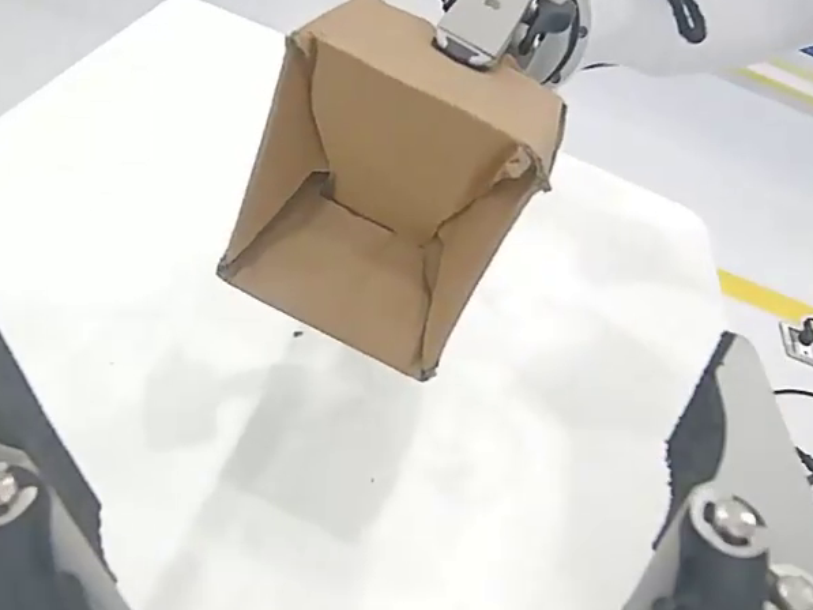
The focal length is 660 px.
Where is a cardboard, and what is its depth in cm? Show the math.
Pixel: (395, 169)
Edge pixels: (266, 120), (498, 243)
Size in pixels = √((498 - 266)² + (243 - 120)²) = 263 px
Physical size ≈ 7.3 cm
Distance = focal length · physical size / size in pixels = 660 · 7.3 / 263 = 18.3 cm
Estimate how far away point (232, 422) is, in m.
0.357
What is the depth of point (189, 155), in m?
0.494
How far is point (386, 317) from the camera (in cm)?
20.9
